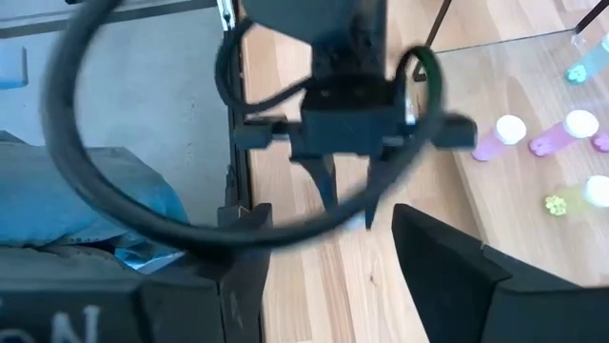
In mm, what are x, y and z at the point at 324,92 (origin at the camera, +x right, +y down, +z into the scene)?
(12, -48, 190)

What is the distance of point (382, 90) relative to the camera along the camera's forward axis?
0.599 ft

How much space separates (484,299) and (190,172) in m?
1.323

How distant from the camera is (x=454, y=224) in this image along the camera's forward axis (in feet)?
1.209

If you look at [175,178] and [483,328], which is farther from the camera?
[175,178]

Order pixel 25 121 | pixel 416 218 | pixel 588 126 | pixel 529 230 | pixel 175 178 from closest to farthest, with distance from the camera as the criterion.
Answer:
pixel 416 218, pixel 588 126, pixel 529 230, pixel 175 178, pixel 25 121

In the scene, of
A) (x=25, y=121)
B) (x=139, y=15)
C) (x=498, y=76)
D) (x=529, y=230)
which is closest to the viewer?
(x=529, y=230)

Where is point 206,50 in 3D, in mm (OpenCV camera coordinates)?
(-473, -585, 1490)

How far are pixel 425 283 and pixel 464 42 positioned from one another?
0.473 m

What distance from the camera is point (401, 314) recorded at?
1.115 feet

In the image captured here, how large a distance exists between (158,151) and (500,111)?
4.219 feet

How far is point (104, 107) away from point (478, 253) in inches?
66.29

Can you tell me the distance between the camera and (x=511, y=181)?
33.7cm

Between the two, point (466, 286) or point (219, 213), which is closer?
point (466, 286)

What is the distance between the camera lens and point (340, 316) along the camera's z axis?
34.3 cm

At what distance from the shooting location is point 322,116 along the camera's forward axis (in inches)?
6.95

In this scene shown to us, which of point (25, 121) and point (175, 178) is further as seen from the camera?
point (25, 121)

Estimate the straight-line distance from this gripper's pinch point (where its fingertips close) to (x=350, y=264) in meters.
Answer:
0.270

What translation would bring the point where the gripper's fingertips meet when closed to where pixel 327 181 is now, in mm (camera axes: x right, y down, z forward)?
(9, -11, 150)

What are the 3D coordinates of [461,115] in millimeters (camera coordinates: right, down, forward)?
(111, -40, 220)

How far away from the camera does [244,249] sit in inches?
2.97

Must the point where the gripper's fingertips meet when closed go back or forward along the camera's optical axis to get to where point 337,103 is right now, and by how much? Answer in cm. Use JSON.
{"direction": "forward", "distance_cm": 7.1}

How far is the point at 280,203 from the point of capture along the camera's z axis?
39.1cm

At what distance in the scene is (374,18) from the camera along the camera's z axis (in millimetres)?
209

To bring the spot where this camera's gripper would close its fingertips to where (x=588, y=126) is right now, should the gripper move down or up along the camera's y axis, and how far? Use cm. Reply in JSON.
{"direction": "up", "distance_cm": 6.1}

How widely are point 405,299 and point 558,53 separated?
1.172 ft

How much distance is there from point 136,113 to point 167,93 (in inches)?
6.46
